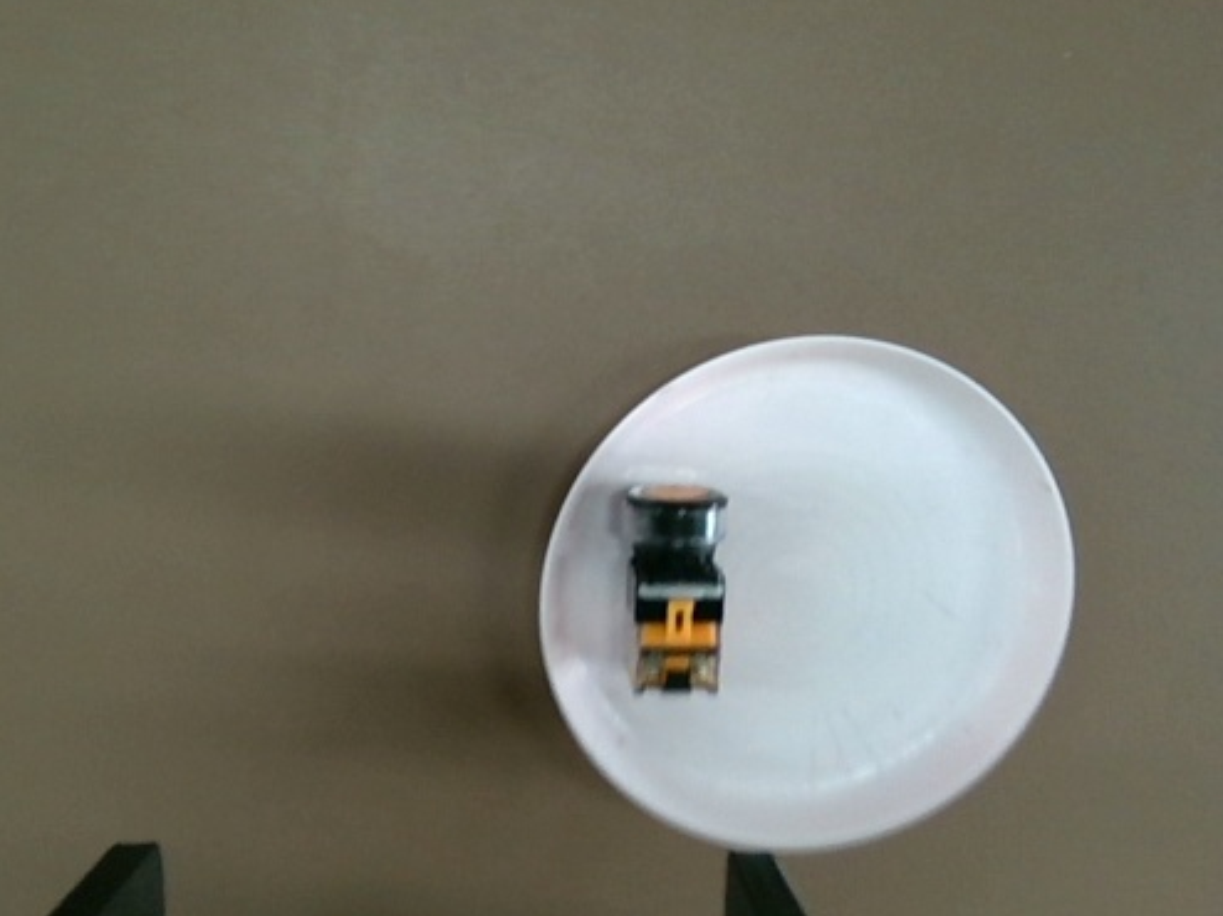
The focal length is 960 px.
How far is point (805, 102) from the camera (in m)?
0.31
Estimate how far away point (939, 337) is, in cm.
32.9
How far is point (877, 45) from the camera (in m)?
0.31
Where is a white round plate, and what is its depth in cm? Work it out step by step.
Location: (892, 558)
Endpoints: (564, 714), (1049, 471)
Apparent size = √((1049 - 564)² + (714 - 471)²) = 542 px
Real size ≈ 18.4 cm
Distance = focal length × real size / apparent size = 960 × 18.4 / 542 = 32.6 cm
